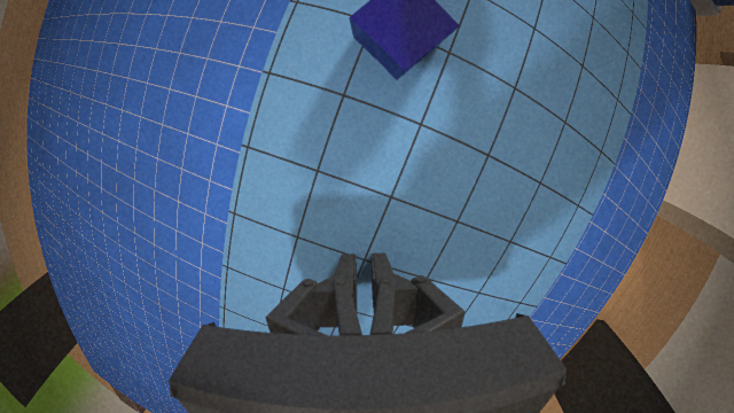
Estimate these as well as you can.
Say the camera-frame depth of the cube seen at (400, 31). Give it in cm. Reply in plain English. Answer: The depth of the cube seen at (400, 31) is 8.3 cm.
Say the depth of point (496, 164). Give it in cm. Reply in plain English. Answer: The depth of point (496, 164) is 12.8 cm.
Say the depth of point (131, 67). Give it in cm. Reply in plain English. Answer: The depth of point (131, 67) is 10.8 cm.
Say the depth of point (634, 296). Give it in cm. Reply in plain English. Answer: The depth of point (634, 296) is 117.9 cm.
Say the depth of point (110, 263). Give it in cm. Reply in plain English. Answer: The depth of point (110, 263) is 15.9 cm.
